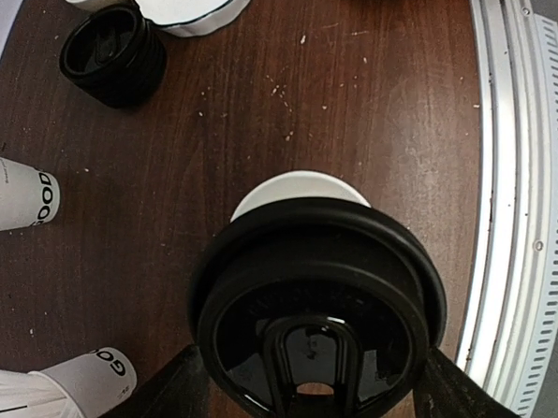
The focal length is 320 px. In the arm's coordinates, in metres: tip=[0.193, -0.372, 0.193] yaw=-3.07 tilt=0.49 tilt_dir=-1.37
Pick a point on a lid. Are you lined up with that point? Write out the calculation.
Lid: pixel (318, 296)
Where the gripper would land: (311, 365)
Error right in the image: about 0.003 m
Error up in the image: about 0.028 m
Image right, in the arm's axes = (cos(yaw), sin(yaw)) = (cos(-3.07), sin(-3.07)) = (-0.997, -0.072)
Image up, in the arm's axes = (-sin(yaw), cos(yaw)) = (0.072, -0.997)
Move = error right * image right + error up * image up = 0.003 * (-0.997, -0.072) + 0.028 * (0.072, -0.997) = (-0.001, -0.028) m
Goal = tip + move = (0.193, -0.372) + (-0.001, -0.028) = (0.192, -0.400) m
Length of the move = sqrt((-0.001)^2 + (-0.028)^2) = 0.028 m
Lined up (within 0.02 m)? 0.028 >= 0.02, so no
